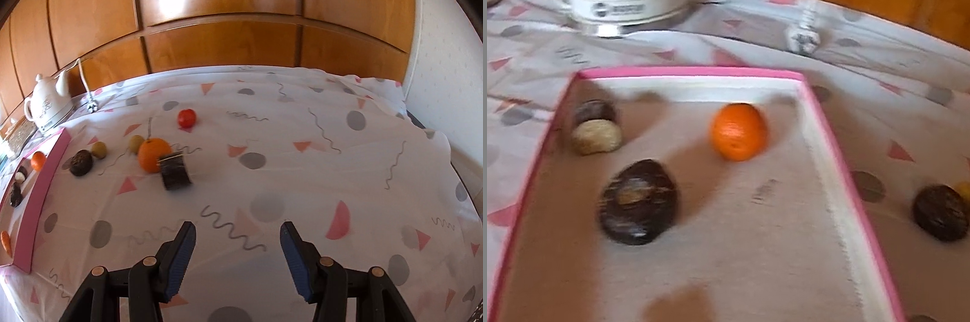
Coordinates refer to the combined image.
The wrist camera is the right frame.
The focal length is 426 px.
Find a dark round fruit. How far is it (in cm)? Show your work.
Pixel: (641, 202)
Opposite edges: (603, 232), (671, 179)
Span in the image = √((671 - 603)² + (232 - 179)²) = 86 px
Physical span ≈ 4.7 cm
Distance = focal length · physical span / span in the image = 426 · 4.7 / 86 = 23.3 cm
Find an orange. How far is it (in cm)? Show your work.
Pixel: (739, 131)
Opposite edges: (709, 132), (769, 132)
Span in the image = 769 - 709 = 60 px
Physical span ≈ 3.9 cm
Distance = focal length · physical span / span in the image = 426 · 3.9 / 60 = 27.7 cm
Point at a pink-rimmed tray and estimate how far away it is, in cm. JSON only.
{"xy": [796, 244], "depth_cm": 24.7}
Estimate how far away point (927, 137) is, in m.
0.36
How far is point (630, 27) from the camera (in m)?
0.42
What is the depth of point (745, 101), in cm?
34.0
